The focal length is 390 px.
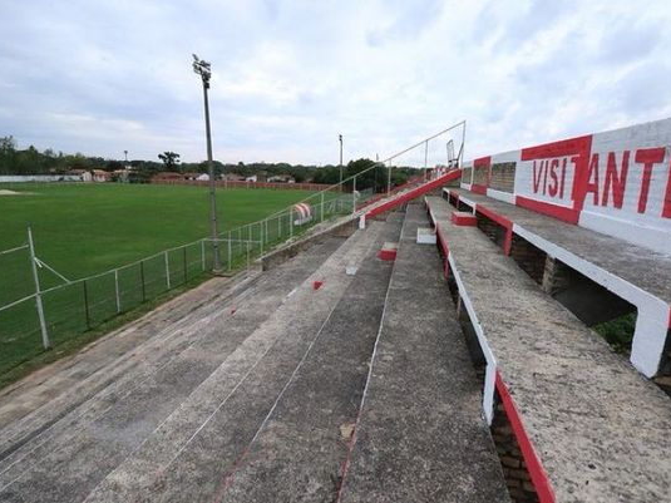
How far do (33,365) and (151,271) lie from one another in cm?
686

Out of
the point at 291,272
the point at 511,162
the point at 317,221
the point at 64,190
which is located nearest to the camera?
the point at 511,162

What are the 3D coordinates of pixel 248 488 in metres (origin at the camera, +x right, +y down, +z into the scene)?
(-0.67, 1.84, 3.02)

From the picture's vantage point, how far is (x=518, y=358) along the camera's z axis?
2765mm

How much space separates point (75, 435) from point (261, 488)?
3.13 metres

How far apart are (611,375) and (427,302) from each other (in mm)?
3084

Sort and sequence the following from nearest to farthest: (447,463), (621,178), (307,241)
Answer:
(447,463)
(621,178)
(307,241)

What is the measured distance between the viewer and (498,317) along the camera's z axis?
3.46 meters

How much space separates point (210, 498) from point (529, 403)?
2718mm

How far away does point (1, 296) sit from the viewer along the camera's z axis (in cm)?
1105

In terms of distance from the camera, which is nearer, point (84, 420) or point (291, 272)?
point (84, 420)

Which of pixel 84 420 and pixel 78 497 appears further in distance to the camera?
pixel 84 420

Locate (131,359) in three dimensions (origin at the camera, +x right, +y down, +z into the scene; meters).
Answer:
(-4.11, 2.17, 7.82)

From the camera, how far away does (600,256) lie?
358 cm

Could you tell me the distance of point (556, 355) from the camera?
9.26ft

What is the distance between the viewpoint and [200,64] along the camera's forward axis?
13.3 metres

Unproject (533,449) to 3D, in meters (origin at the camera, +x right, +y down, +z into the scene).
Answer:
(0.96, 0.97, 1.92)

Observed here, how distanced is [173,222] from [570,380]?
26490 millimetres

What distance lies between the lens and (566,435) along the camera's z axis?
2.01 meters

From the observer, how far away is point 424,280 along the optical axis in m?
6.68

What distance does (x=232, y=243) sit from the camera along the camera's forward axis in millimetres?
19552

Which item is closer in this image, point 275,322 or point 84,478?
point 84,478

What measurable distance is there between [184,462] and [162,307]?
811cm
